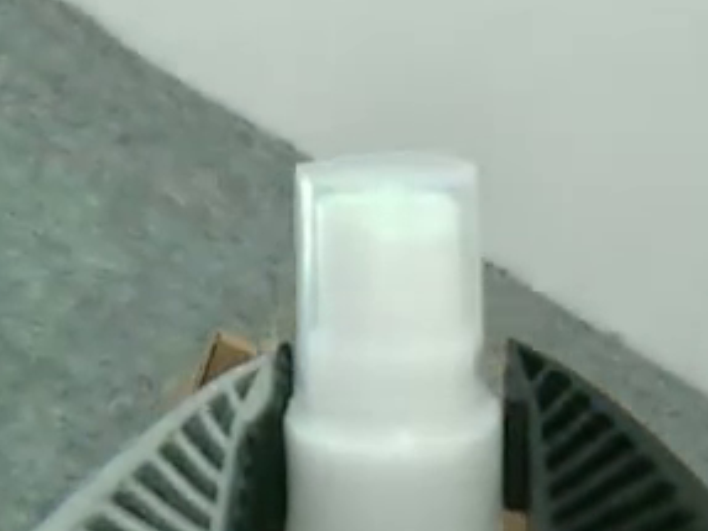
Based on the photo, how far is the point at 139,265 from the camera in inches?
20.22

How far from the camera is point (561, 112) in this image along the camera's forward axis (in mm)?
606

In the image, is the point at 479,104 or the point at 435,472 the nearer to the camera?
the point at 435,472

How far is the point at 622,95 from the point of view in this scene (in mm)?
588

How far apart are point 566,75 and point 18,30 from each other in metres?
0.284

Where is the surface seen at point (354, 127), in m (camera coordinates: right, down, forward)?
(0.000, -0.081, 0.650)

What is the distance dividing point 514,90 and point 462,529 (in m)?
0.507

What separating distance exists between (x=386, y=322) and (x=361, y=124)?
0.537 metres

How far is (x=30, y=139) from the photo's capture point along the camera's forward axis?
0.533 meters

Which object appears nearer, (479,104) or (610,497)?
(610,497)

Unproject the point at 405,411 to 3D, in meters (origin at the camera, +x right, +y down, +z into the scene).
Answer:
(0.006, 0.016, 0.119)

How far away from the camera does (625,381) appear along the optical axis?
63.5cm

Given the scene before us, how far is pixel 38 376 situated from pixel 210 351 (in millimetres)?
73

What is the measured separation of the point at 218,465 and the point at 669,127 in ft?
1.707

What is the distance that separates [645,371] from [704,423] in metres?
0.046

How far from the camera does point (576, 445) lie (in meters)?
0.113

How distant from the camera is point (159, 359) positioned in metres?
0.482

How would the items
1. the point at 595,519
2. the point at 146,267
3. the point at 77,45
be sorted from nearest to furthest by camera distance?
the point at 595,519 → the point at 146,267 → the point at 77,45

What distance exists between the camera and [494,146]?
24.87 inches

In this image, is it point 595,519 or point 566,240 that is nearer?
point 595,519

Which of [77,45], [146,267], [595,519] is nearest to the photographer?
[595,519]

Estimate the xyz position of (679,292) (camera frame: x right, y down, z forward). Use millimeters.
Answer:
(196, 16, 655)

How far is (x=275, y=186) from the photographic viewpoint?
1.978 feet
